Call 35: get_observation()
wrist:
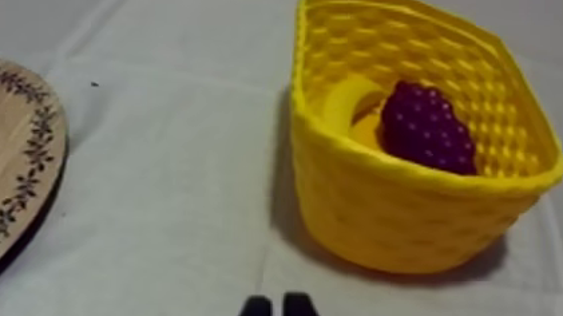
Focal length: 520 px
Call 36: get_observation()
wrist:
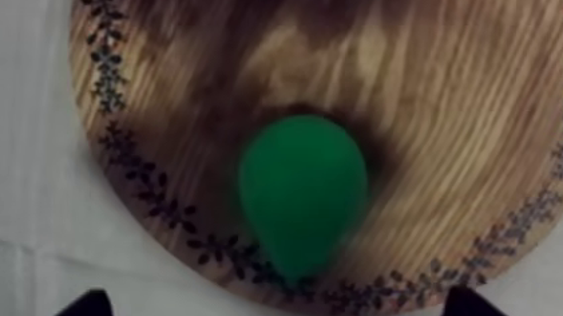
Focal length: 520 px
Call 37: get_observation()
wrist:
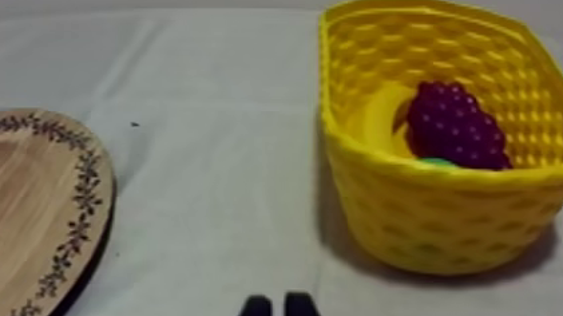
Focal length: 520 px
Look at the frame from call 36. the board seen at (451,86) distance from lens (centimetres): 26.1
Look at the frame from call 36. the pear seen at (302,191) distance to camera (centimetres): 23.1
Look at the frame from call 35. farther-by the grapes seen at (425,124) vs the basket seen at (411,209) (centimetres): 11.6
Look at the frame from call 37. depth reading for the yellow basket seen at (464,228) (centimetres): 27.8
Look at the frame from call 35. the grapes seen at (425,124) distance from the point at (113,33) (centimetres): 32.0
